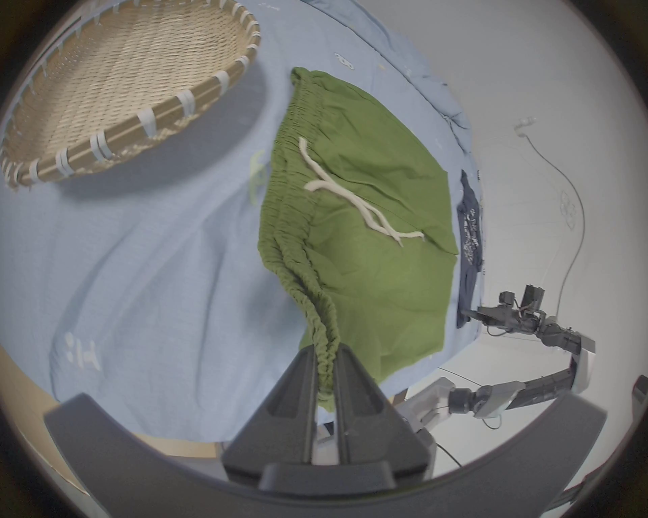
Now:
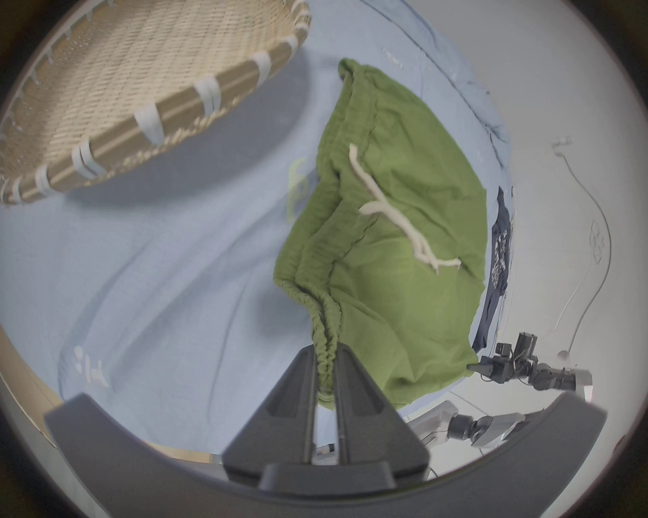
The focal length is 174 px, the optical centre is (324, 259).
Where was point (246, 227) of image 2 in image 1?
[217, 208]
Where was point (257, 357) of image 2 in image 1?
[236, 329]
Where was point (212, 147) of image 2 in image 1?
[186, 146]
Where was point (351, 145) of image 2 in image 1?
[301, 137]
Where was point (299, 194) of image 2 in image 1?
[261, 179]
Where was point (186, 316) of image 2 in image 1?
[168, 292]
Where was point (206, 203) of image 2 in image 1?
[182, 191]
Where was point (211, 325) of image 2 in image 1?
[191, 299]
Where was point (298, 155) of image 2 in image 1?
[258, 148]
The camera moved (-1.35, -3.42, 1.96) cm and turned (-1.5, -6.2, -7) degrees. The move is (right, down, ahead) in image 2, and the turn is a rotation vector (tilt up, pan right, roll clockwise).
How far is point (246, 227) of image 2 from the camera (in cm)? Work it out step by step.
Match in image 1: (217, 208)
Lens distortion: too large to triangulate
Depth ≈ 12.3 cm
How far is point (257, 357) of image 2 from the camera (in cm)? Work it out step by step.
Match in image 1: (236, 329)
Lens distortion: too large to triangulate
Depth ≈ 13.2 cm
